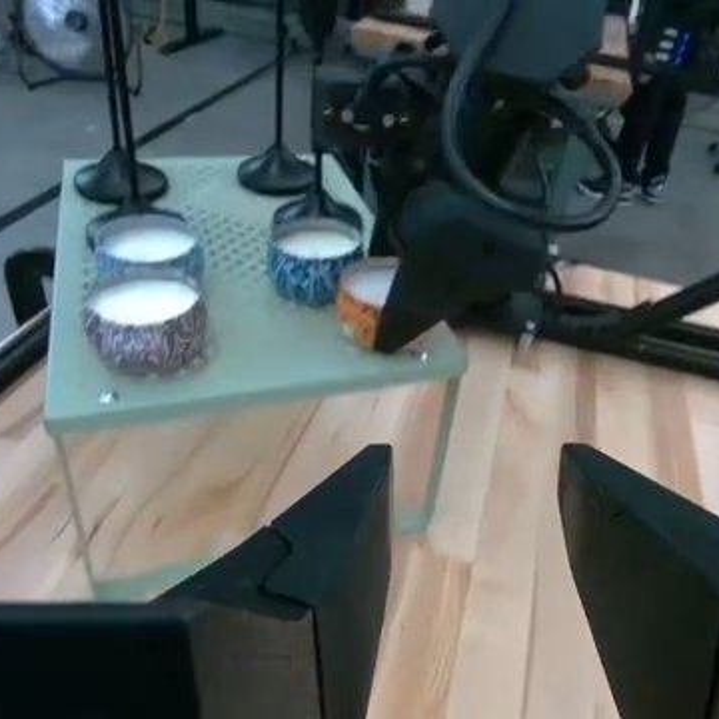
Dragging the patterned cup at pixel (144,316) to the right in the image: toward the centre or away from the centre? Answer: toward the centre
In normalised coordinates running from -1 at the left edge to +1 at the right edge, is the patterned cup's horizontal coordinate positive or negative? Answer: negative
